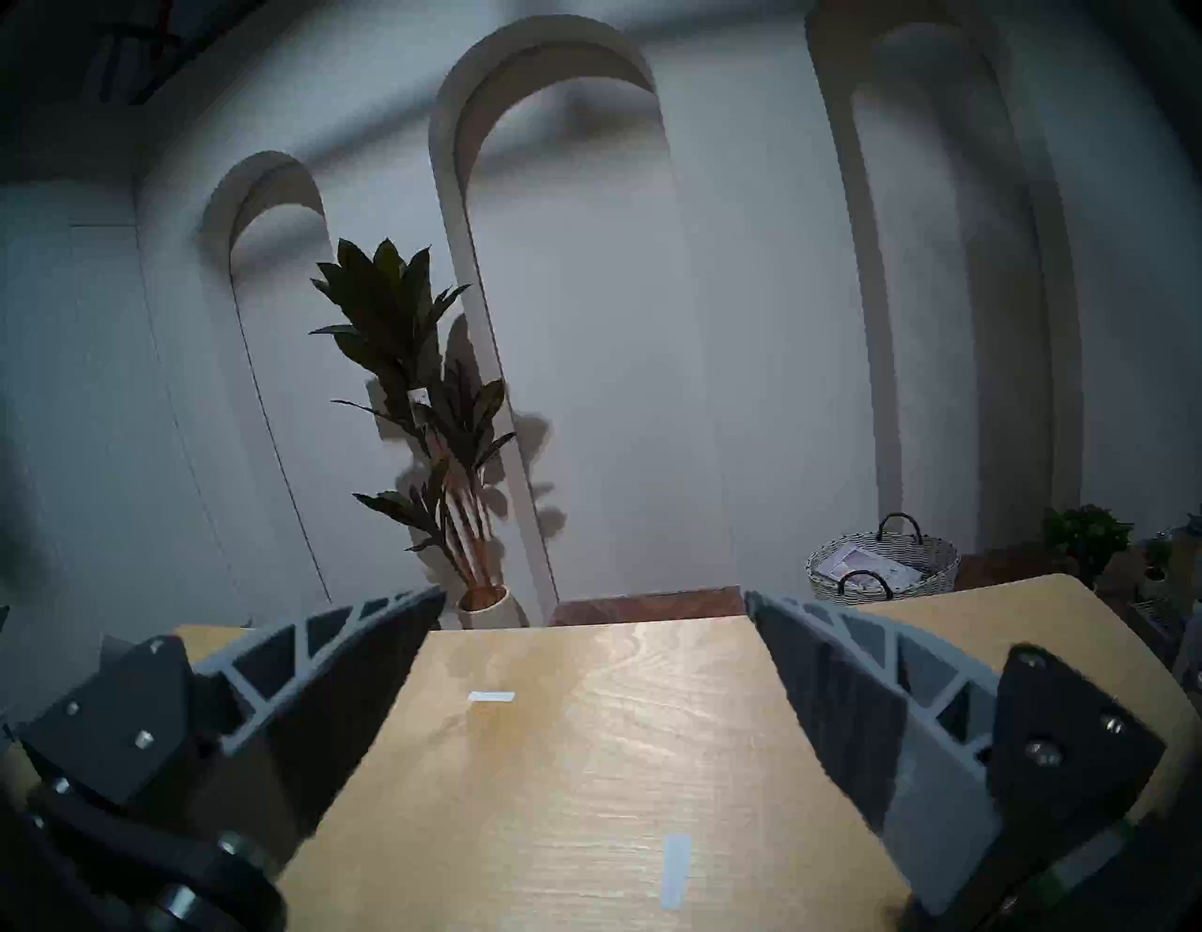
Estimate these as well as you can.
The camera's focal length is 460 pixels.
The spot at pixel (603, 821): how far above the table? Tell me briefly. It's 0.0 centimetres up.
